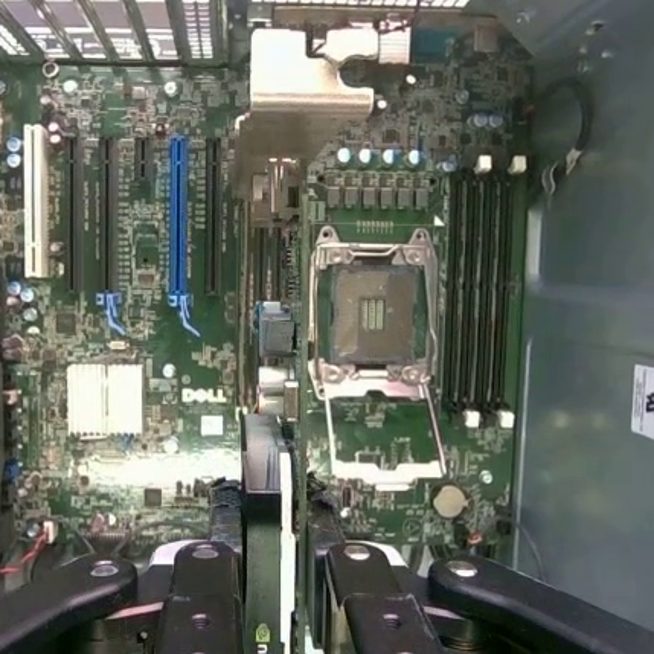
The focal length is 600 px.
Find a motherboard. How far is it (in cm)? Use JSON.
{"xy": [165, 307], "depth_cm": 35.5}
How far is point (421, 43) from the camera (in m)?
0.34
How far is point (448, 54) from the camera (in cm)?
34.5
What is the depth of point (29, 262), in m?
0.34
